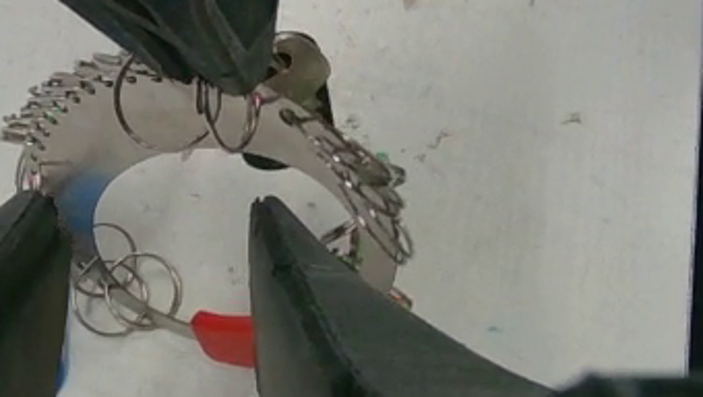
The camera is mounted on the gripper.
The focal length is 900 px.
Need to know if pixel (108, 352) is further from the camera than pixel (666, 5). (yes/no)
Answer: No.
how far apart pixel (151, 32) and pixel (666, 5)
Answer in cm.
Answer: Approx. 25.1 cm.
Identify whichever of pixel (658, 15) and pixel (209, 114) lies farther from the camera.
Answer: Pixel (658, 15).
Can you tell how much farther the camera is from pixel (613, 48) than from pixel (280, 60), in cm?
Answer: Approx. 15.9 cm.
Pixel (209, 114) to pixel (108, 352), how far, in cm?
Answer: Approx. 12.6 cm.
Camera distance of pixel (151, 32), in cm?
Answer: Approx. 12.4 cm.
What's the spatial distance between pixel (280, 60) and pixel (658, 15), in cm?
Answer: Approx. 20.7 cm.
